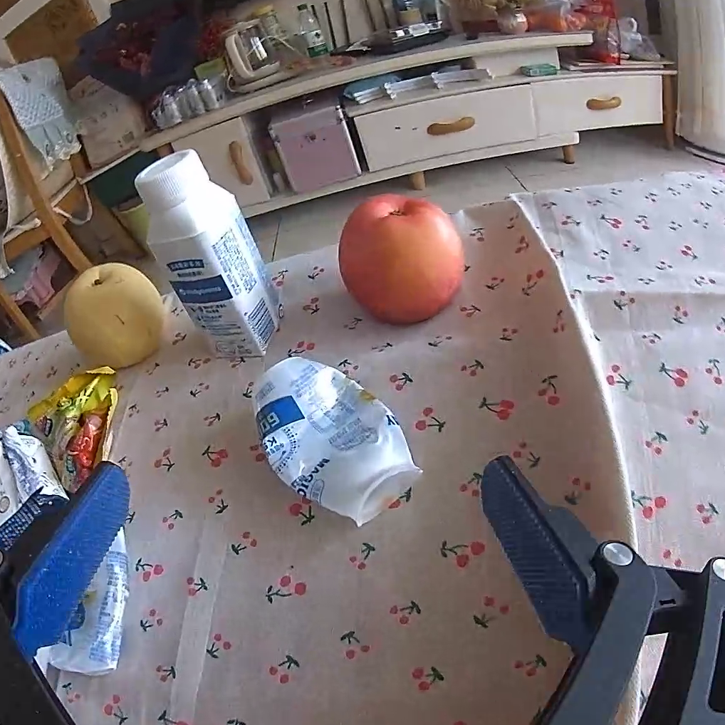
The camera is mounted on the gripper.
Prompt: Starting your eye at the crumpled white packet @ (333, 441) in the image and moving it to the yellow pear, does your gaze move right or left?
Response: Left.

Prompt: Moving at the same steady speed straight from the camera, which could the gripper reach first, the yellow pear or the crumpled white packet @ (333, 441)?
Response: The crumpled white packet.

Prompt: Measuring in pixels up from the bottom edge of the photo, is the yellow pear at a lesser height than the crumpled white packet @ (333, 441)?
Response: No.

Prompt: Which way, left or right in the camera's view, would the crumpled white packet @ (333, 441) move if kicked on the side turned away from the yellow pear?
Response: Left.

Prompt: False or true: from the camera, it is false that the upright white bottle @ (206, 268) is right of the red apple?
Response: True.

Prompt: First claim: the crumpled white packet @ (333, 441) is not nearer the camera than the yellow pear. Second claim: the yellow pear is not nearer the camera than the crumpled white packet @ (333, 441). Which is mistaken, the first claim or the second claim?
Response: The first claim.

